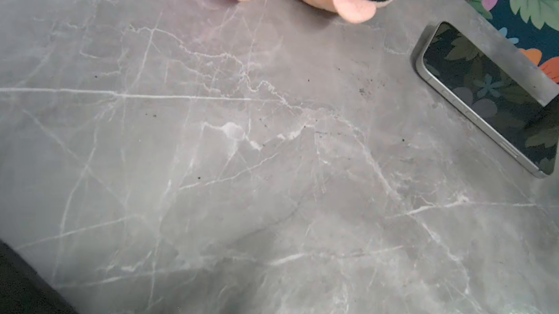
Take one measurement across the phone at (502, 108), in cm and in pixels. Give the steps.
Physical size ≈ 14.9 cm
Endpoints: (426, 42), (555, 154)
Size in the image = √((555 − 426)² + (154 − 42)²) = 171 px
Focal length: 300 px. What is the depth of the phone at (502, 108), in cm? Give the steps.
Distance = focal length × physical size / size in the image = 300 × 14.9 / 171 = 26.1 cm
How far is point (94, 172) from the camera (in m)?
0.156
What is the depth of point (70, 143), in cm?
15.7
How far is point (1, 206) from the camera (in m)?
0.139
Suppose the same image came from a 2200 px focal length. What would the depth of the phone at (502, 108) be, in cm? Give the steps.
Distance = focal length × physical size / size in the image = 2200 × 14.9 / 171 = 191.7 cm
